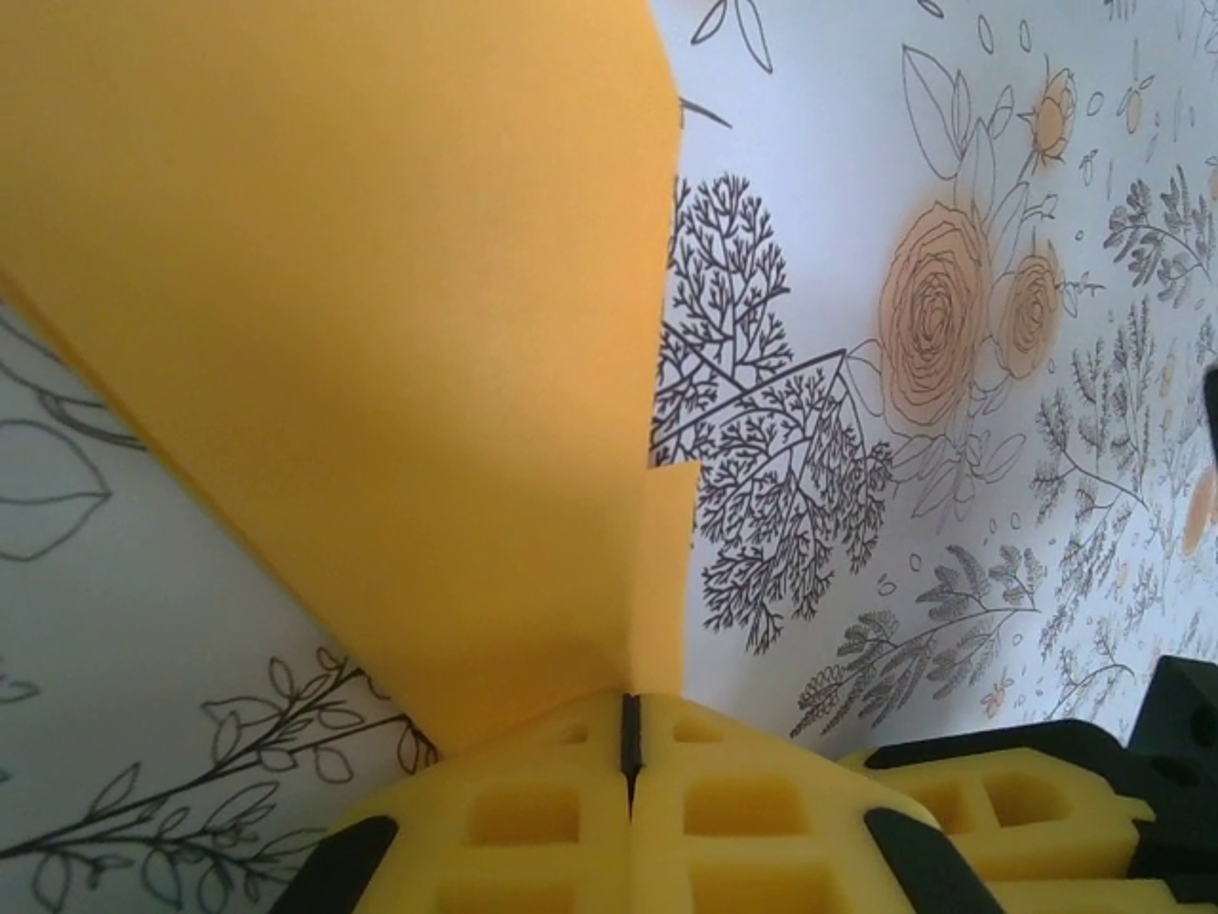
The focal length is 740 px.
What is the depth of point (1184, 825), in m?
0.10
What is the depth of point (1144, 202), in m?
0.19
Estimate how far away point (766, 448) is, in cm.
10.6
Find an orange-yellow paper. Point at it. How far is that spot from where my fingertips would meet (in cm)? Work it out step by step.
Where the fingertips would meet: pixel (629, 729), depth ≈ 9.4 cm
Orange-yellow paper: pixel (345, 242), depth ≈ 6.0 cm
Forward = object depth - fingertip depth = 6.0 - 9.4 = -3.4 cm
Right of the fingertips ≈ -2.4 cm
Down from the fingertips ≈ -5.2 cm
Total distance = √(forward² + right² + down²) = √((-3.4)² + (-2.4)² + (-5.2)²) = 6.7 cm
